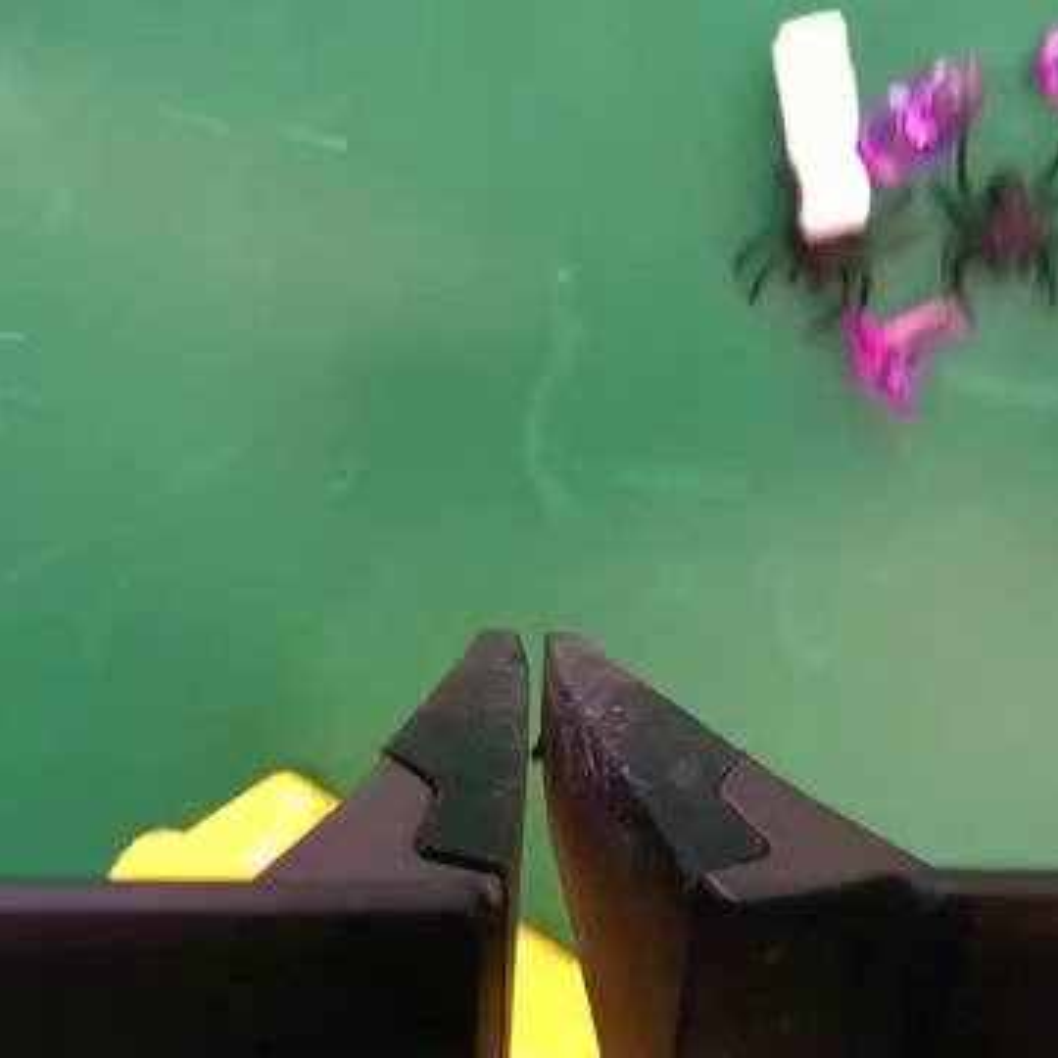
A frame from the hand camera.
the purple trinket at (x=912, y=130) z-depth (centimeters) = 17.3
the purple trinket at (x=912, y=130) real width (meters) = 0.015
